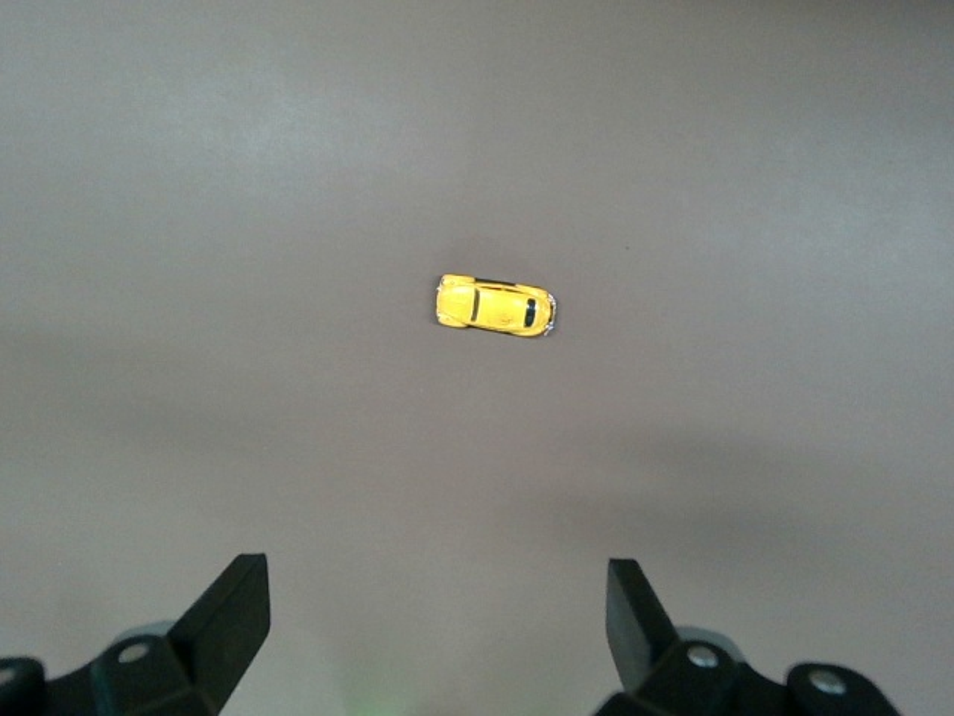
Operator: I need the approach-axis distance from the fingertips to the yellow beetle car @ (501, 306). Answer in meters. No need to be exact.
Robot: 0.36 meters
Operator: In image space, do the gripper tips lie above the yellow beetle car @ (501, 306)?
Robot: no
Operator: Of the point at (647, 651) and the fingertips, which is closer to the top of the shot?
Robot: the fingertips
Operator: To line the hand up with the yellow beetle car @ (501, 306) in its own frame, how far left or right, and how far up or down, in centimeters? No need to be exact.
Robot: right by 3 centimeters; up by 7 centimeters
